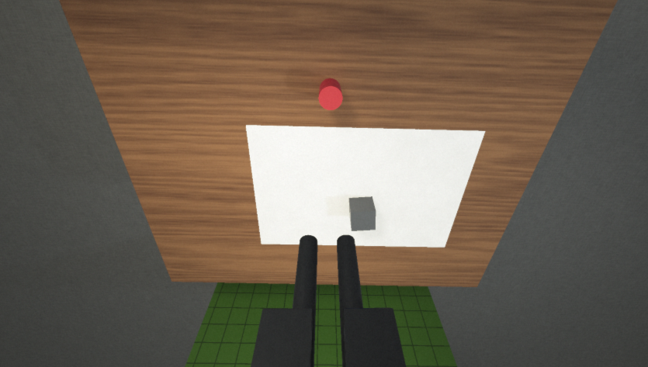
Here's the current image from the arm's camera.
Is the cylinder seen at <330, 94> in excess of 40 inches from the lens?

no

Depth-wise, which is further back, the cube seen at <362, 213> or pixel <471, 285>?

pixel <471, 285>

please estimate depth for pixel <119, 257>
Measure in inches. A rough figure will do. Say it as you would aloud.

sixty inches

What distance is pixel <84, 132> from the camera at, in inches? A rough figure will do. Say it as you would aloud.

forty-five inches

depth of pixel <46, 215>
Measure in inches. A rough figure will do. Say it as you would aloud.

fifty-four inches

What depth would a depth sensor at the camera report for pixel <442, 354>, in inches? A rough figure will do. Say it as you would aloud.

thirty-two inches

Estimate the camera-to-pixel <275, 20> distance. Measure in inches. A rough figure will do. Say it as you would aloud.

fifteen inches

